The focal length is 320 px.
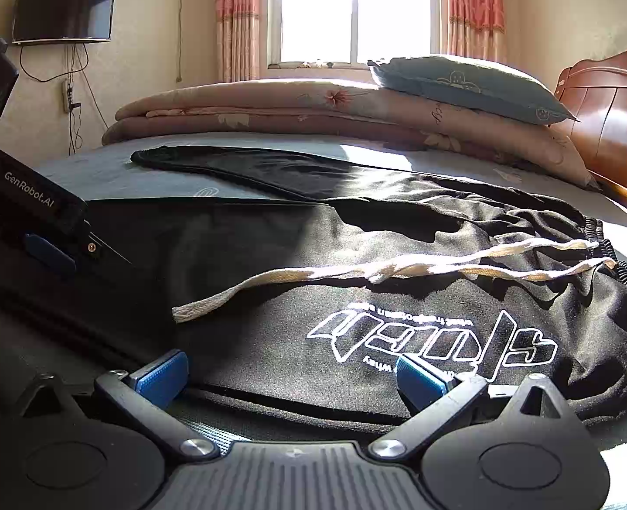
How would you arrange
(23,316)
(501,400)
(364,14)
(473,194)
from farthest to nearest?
(364,14), (473,194), (23,316), (501,400)

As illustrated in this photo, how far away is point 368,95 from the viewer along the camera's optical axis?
941 millimetres

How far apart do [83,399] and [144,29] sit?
2.62m

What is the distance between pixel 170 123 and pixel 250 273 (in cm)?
117.0

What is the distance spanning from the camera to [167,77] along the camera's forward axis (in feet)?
6.96

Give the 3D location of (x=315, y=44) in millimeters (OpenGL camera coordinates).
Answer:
(39, 1804, -2367)

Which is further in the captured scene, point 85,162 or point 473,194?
point 85,162

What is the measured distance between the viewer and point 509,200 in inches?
16.40

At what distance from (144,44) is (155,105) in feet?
3.99

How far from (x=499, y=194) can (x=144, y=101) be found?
138.4 centimetres

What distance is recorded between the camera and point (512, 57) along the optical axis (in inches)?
71.58

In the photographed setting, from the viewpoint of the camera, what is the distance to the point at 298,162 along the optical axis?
56.9cm

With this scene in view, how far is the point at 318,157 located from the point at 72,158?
2.752 ft

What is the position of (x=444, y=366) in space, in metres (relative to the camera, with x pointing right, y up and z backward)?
(0.068, -0.056, -0.151)

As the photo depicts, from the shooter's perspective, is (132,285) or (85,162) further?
(85,162)

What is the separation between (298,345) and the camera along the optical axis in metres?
0.16

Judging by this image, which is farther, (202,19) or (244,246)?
(202,19)

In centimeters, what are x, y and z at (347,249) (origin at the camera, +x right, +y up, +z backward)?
(2.8, 0.5, -26.2)

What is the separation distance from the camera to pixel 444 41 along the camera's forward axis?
1.92 metres

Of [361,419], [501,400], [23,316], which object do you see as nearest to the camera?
[501,400]

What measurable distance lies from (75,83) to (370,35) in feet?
7.20

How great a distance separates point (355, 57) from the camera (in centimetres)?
231.6

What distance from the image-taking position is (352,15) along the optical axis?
2167mm
